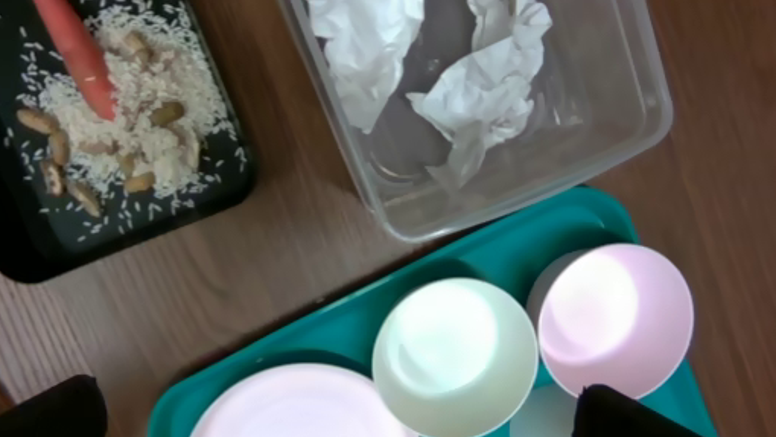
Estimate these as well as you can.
the carrot at pixel <66, 31> side relative to gripper (left/right):
left
the black tray at pixel <5, 226> side-to-side offset:
left by 23.5 cm
the carrot at pixel <66, 31> vertical misalignment, end effector frame:
up by 4.8 cm
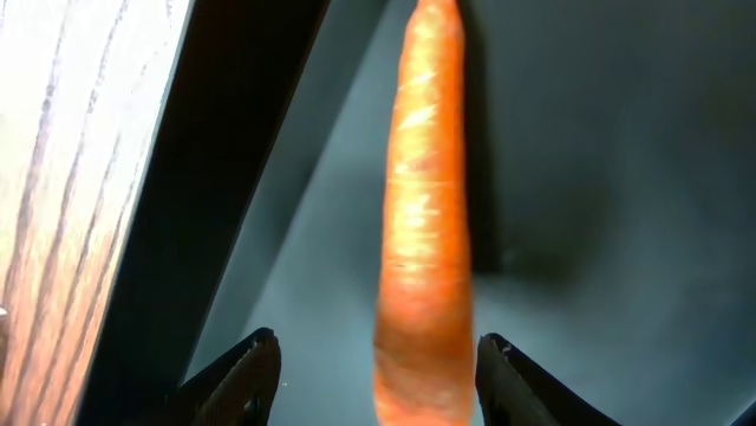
the flat black tray at pixel <603, 166> side relative to gripper (left/right):
right
the flat black tray at pixel <603, 166> vertical misalignment, end effector frame:
up by 3.8 cm
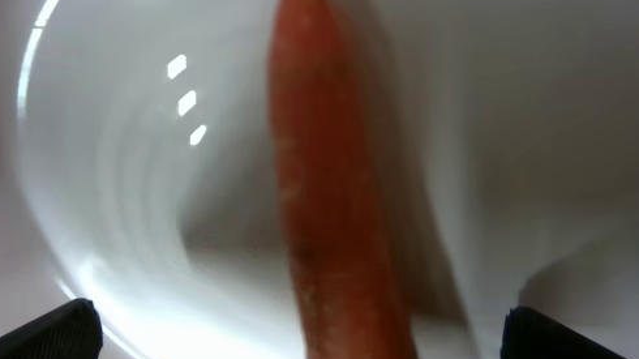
the plate at pixel <107, 159> side relative to gripper (left/right):
left
the orange carrot stick at pixel <334, 200> vertical misalignment, end effector frame:
up by 2.8 cm
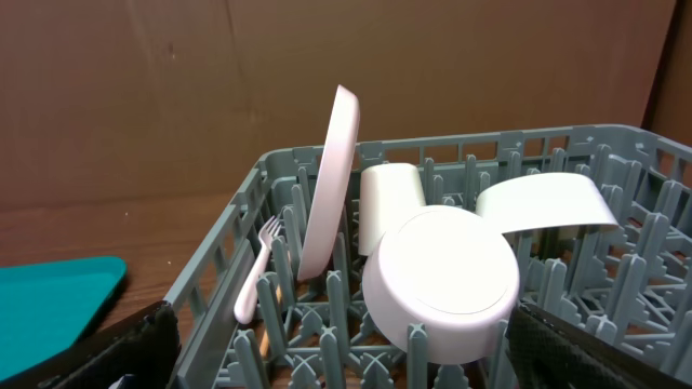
the fork at pixel <248, 297> side relative to gripper (left/right):
left
